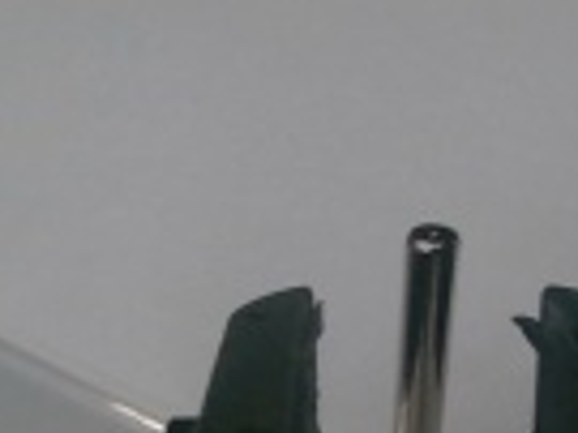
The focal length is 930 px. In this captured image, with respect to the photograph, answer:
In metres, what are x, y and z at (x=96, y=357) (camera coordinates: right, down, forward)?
(-0.039, 0.029, 0.192)

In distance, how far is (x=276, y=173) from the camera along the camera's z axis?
0.723ft

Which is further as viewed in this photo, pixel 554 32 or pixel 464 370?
pixel 554 32

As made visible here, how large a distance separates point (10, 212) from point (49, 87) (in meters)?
0.051

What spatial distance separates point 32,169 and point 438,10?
4.51 inches

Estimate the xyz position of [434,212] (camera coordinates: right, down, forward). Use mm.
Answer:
(31, -1, 199)

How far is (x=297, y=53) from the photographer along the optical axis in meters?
0.254

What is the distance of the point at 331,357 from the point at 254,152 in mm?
69

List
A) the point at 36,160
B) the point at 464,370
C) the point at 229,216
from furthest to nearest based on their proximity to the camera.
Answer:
the point at 36,160 → the point at 229,216 → the point at 464,370

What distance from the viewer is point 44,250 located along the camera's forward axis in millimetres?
221

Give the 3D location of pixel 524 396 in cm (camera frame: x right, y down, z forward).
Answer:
(4.1, 3.2, 15.9)

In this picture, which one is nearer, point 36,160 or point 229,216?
point 229,216

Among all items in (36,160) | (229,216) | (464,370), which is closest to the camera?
(464,370)

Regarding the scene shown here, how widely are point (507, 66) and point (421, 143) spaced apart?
3.2cm

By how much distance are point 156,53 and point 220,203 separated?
7.2 cm

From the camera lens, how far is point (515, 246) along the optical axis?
186 mm

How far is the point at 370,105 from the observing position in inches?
9.08

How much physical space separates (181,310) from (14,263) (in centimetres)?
4.9

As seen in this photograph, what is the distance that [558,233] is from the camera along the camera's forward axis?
18.6 centimetres

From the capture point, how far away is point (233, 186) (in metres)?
0.221

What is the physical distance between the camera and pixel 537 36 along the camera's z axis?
0.771 feet

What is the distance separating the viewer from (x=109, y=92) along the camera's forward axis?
26.3 centimetres
